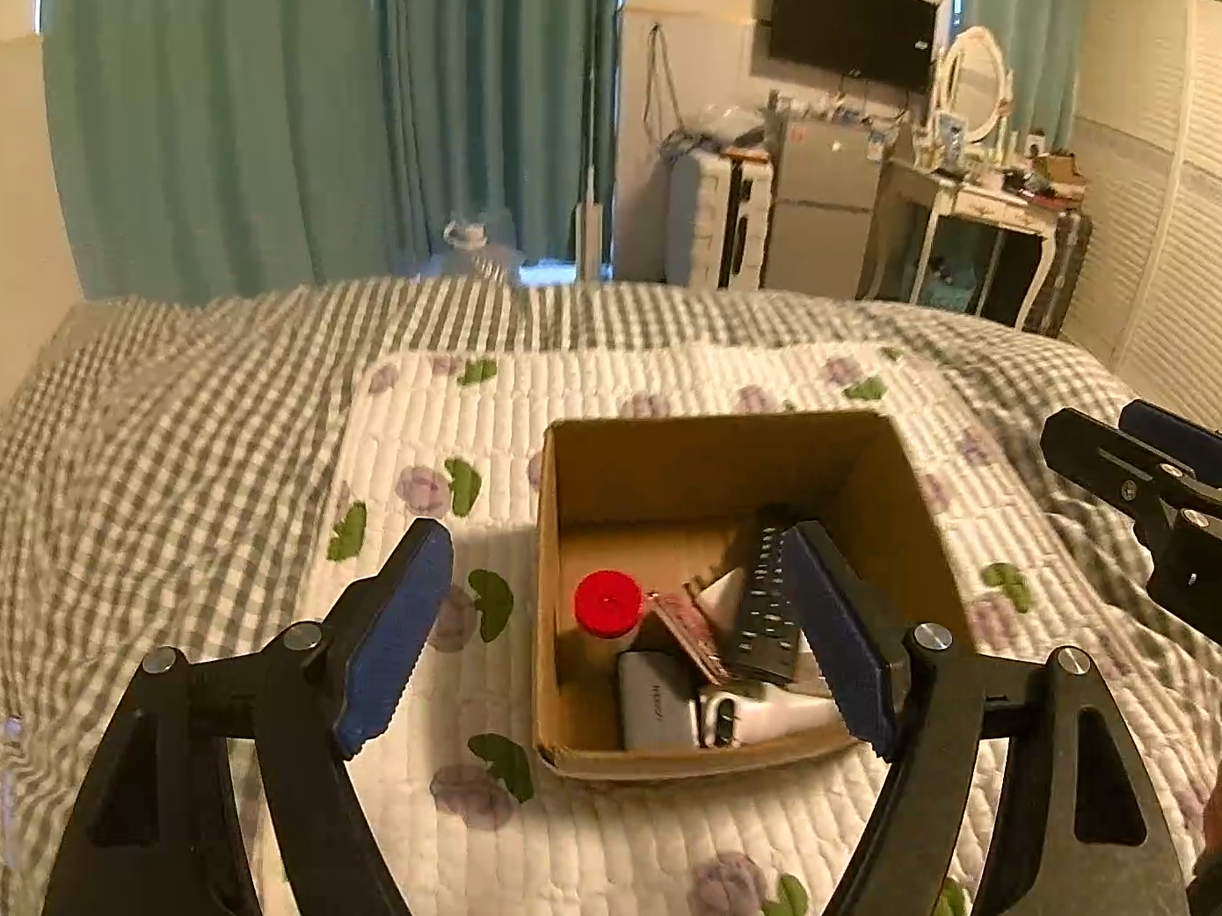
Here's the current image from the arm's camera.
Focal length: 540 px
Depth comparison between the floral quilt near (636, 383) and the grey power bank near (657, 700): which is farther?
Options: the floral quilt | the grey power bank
the floral quilt

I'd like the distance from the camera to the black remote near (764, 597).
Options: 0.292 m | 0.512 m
0.292 m

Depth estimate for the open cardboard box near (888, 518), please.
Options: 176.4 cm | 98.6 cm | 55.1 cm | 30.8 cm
30.8 cm

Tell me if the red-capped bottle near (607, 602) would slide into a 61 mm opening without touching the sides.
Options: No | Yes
Yes

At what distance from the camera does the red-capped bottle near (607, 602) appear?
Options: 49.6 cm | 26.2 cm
26.2 cm

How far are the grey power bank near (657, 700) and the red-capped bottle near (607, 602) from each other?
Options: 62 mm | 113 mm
62 mm

